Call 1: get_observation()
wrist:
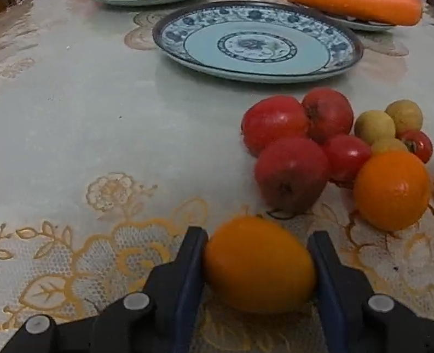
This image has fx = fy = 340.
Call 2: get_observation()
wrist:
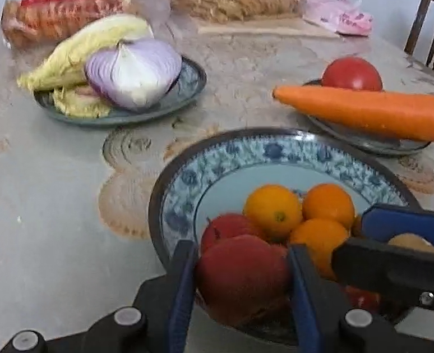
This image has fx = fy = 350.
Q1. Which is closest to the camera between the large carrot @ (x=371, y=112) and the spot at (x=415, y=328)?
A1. the spot at (x=415, y=328)

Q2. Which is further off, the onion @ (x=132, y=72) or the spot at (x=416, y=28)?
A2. the spot at (x=416, y=28)

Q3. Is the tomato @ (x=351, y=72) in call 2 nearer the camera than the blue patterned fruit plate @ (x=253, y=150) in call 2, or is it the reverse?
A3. the blue patterned fruit plate

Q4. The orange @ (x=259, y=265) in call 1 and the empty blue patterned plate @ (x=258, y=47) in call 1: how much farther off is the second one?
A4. 17.0 centimetres

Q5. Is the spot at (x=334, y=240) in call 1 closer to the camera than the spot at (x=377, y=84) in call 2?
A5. yes

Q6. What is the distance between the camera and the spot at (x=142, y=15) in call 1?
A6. 34.3 centimetres

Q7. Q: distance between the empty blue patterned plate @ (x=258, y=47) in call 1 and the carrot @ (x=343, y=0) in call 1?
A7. 13.3 centimetres

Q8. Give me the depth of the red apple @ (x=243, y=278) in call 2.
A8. 10.0 centimetres

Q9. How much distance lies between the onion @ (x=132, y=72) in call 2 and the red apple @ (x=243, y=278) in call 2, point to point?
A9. 22.6 centimetres

